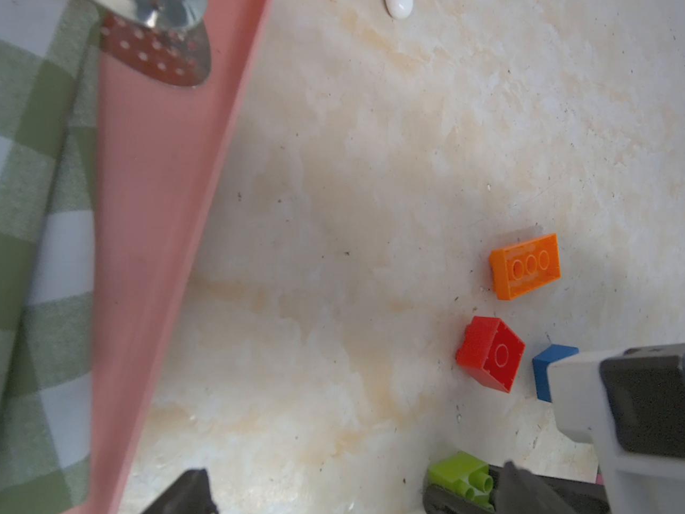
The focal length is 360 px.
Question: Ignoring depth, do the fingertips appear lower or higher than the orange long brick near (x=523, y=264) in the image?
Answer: lower

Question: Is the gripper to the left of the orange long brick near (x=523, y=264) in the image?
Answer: yes

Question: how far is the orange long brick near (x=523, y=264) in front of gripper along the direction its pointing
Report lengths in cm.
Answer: about 15.5 cm

